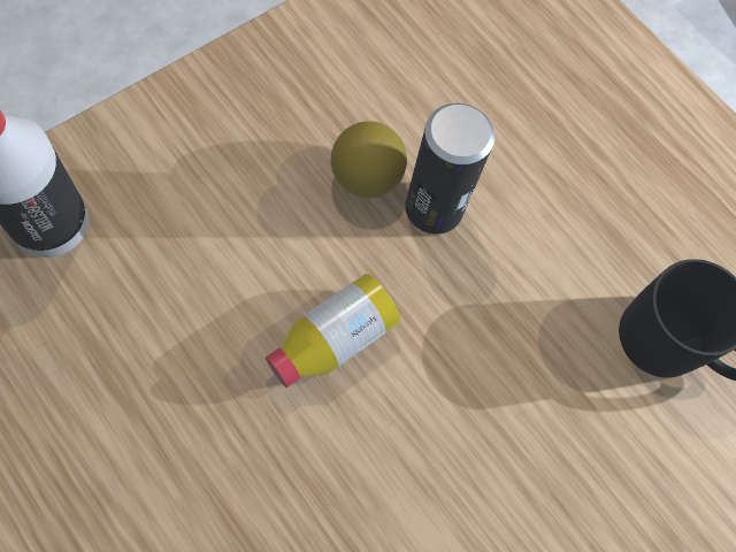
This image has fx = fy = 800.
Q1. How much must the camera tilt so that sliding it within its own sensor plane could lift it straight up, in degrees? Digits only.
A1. 68

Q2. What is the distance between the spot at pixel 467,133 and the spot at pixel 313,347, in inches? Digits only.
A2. 7.9

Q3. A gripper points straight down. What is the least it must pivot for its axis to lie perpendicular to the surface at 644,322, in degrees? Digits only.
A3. 89

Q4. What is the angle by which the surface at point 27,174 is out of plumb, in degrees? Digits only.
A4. 30

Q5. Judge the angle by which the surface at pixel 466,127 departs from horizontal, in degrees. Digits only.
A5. 0

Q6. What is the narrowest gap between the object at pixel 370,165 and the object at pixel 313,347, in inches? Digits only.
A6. 2.9

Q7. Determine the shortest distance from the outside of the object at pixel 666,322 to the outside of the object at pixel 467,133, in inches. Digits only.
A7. 6.3

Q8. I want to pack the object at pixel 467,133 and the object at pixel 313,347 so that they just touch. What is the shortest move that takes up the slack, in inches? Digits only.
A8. 2.9

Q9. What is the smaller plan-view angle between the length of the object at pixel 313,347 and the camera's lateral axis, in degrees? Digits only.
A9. 37

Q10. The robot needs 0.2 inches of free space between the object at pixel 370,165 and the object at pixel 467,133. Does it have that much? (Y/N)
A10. Y

